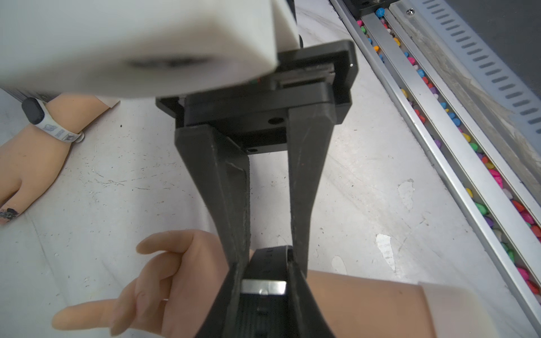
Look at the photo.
What's the range from the camera to the spot at pixel (367, 274), in cm? Format: JSON
Answer: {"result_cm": 17.5}
Please tell me the depth of the spot at pixel (220, 110) as seen from the camera. Report lengths in cm. Format: JSON
Answer: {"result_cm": 8.9}
Which one is more distant from the lens: the spot at pixel (222, 119) or the spot at pixel (414, 114)? Format: JSON
Answer: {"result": "spot at pixel (414, 114)"}
The spot at pixel (436, 250) — depth, in cm? Format: JSON
Answer: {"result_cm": 17.3}
Judging by depth only, is the spot at pixel (251, 121) nearer to the viewer than the spot at pixel (450, 209)? Format: JSON
Answer: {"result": true}
I need the actual distance from the spot at pixel (220, 110) to the spot at pixel (367, 274), not the on-screen one. Report lengths in cm. Format: JSON
Answer: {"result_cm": 18.6}
How far is it from the spot at pixel (436, 250) over to the spot at pixel (251, 121), in cm? Format: JSON
Answer: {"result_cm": 20.4}
